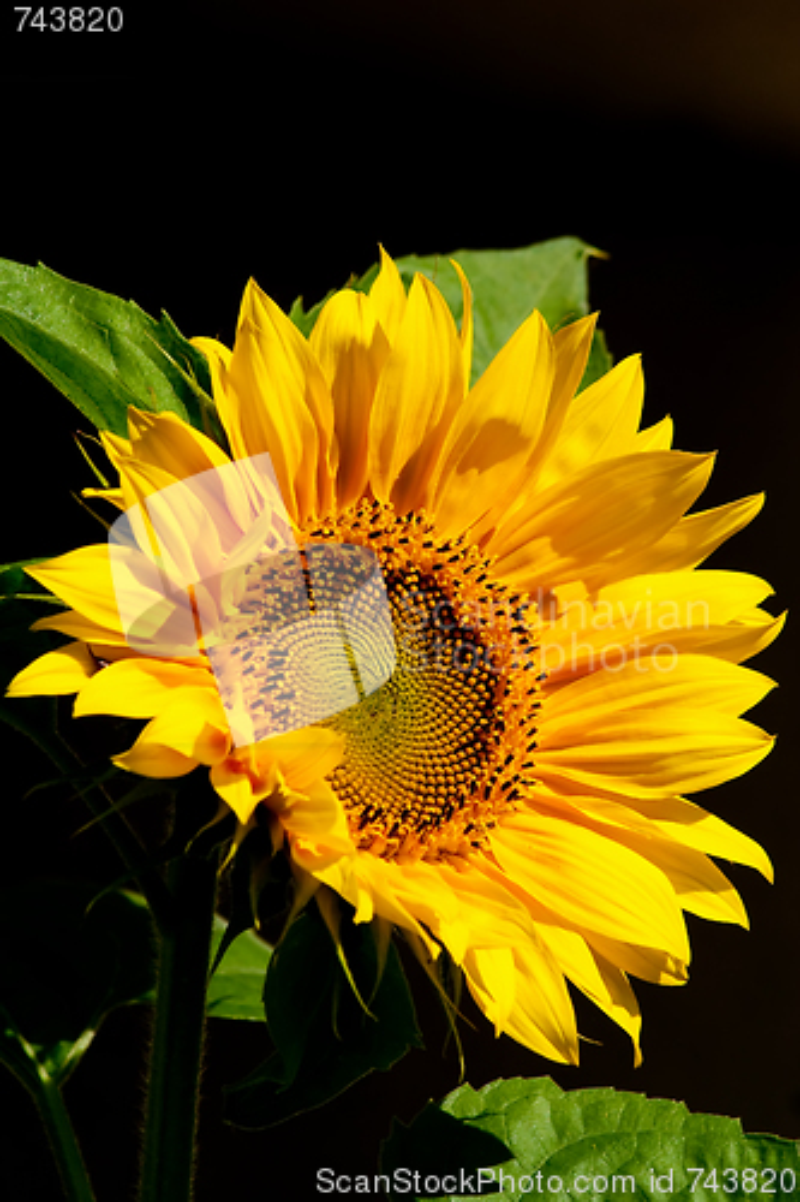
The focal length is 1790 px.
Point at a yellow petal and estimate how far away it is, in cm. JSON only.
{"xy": [277, 402], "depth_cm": 39.1}
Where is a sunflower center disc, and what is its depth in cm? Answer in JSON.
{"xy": [436, 695], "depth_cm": 43.4}
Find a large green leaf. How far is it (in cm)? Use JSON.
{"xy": [503, 292], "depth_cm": 49.1}
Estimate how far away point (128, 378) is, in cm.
39.2
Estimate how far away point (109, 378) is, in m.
0.38
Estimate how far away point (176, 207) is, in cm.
64.2
